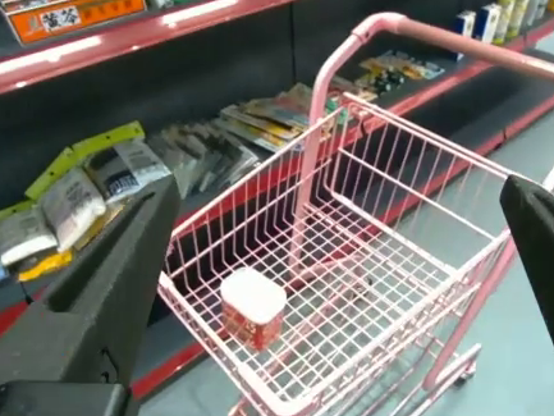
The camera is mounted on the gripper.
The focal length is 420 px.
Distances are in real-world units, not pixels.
Query: Compute the norm of the vector from pixel (538, 126) to pixel (1, 192).
Result: 84.0 inches
Query: Along the viewing direction, how far away is pixel (105, 97)?
Result: 40.7 inches
Query: How far is pixel (538, 126) from me, looking through this camera?
Result: 76.3 inches
Query: What's the camera depth reading for pixel (164, 220)?
Result: 4.9 inches
Query: Please tell me the depth of pixel (419, 406) as seen from the camera.
Result: 43.2 inches
Query: Looking at this photo, what's the depth of pixel (1, 192)?
Result: 40.2 inches
Query: Work out how far pixel (165, 71) is from the camera's viewpoint.
Result: 42.5 inches
